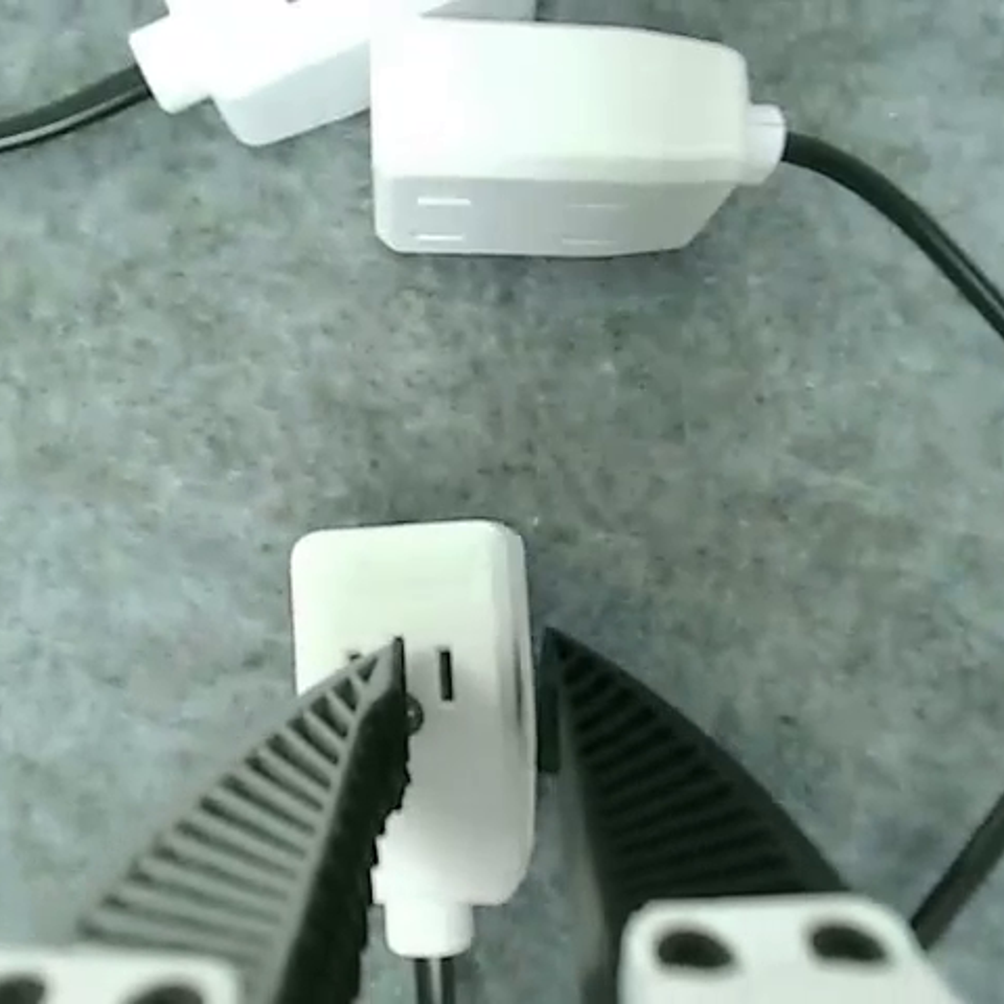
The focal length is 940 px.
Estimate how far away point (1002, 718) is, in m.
0.151
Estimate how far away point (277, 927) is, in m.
0.078
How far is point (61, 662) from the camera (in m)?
0.140
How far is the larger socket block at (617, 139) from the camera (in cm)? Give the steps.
Physical size ≈ 5.6 cm
Edge pixels: (372, 134), (784, 144)
Size in the image = √((784 − 372)² + (144 − 134)²) = 412 px
Depth = focal length × physical size / size in the image = 940 × 5.6 / 412 = 12.8 cm
